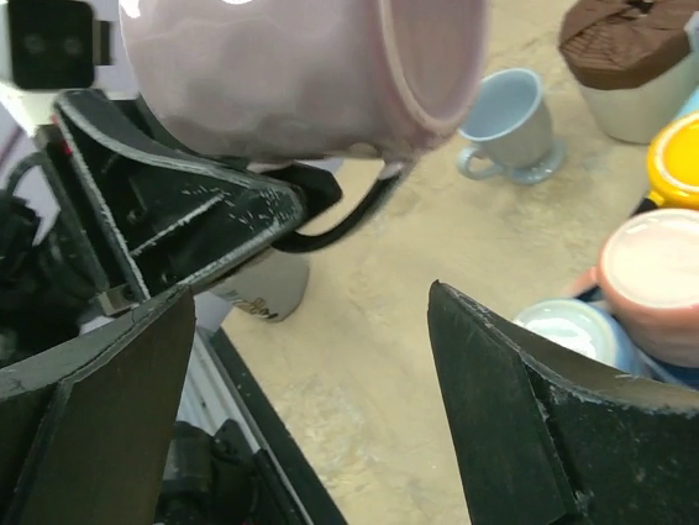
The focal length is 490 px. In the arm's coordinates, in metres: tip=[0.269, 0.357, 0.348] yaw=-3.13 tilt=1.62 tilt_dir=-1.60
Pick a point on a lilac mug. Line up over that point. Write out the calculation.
Lilac mug: at (280, 48)
Spot straight below the gripper: (615, 515)
Gap right in the picture ≈ 0.038 m, after correcting for the viewing angle (in raw pixels, the point is left of the landing spot)
Gap up in the picture ≈ 0.021 m
Picture right, in the arm's axes = (cos(yaw), sin(yaw)) = (cos(-3.13), sin(-3.13)) = (-1.000, -0.012)
Picture up, in the arm's axes = (-sin(yaw), cos(yaw)) = (0.012, -1.000)
Move = gap right · picture right + gap up · picture up = 0.038 · (-1.000, -0.012) + 0.021 · (0.012, -1.000) = (-0.038, -0.021) m
Goal = tip + move = (0.269, 0.357) + (-0.038, -0.021) = (0.231, 0.336) m
Distance to move = √((-0.038)² + (-0.021)²) = 0.043 m
Already lined up (within 0.02 m)? 0.043 ≥ 0.02, so no
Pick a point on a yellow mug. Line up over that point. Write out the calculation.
Yellow mug: at (672, 157)
Spot straight below the gripper: (615, 515)
Gap right in the picture ≈ 0.141 m
Gap up in the picture ≈ 0.185 m
Picture right, in the arm's axes = (cos(yaw), sin(yaw)) = (cos(-3.13), sin(-3.13)) = (-1.000, -0.012)
Picture up, in the arm's axes = (-sin(yaw), cos(yaw)) = (0.012, -1.000)
Move = gap right · picture right + gap up · picture up = 0.141 · (-1.000, -0.012) + 0.185 · (0.012, -1.000) = (-0.139, -0.187) m
Goal = tip + move = (0.269, 0.357) + (-0.139, -0.187) = (0.130, 0.170) m
Distance to move = √((-0.139)² + (-0.187)²) = 0.233 m
Already lined up (within 0.02 m)? 0.233 ≥ 0.02, so no
